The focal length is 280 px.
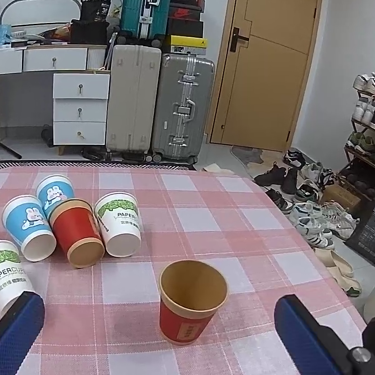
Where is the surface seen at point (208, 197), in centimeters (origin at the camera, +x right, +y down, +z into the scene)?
(4.8, 2.4, 63.4)

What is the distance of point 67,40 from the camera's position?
1.512m

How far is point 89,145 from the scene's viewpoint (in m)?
1.778

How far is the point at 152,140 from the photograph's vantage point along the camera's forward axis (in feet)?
6.196

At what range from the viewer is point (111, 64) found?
155.6 centimetres

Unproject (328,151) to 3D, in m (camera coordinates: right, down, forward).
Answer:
(1.368, -0.377, 2.424)

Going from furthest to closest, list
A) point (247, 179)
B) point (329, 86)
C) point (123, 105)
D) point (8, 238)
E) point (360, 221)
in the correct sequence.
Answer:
point (329, 86) → point (123, 105) → point (360, 221) → point (247, 179) → point (8, 238)

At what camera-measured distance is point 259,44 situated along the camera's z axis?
2.248m

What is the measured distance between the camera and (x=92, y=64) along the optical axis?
1547 millimetres

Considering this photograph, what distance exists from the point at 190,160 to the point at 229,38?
1.183 meters

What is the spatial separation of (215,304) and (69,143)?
1720mm

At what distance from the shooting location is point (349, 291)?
1066 millimetres

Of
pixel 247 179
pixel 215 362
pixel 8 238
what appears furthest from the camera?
pixel 247 179

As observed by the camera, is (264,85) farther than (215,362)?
Yes

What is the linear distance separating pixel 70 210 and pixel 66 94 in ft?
4.719

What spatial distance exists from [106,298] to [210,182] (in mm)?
440

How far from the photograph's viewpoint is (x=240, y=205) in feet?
2.063

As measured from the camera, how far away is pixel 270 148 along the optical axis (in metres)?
2.827

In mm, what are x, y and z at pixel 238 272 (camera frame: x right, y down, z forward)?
(86, 135, 432)

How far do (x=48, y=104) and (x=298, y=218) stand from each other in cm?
198.4

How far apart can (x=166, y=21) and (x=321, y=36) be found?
181.0cm

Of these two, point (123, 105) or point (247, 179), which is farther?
point (123, 105)

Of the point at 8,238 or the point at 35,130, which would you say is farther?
the point at 35,130
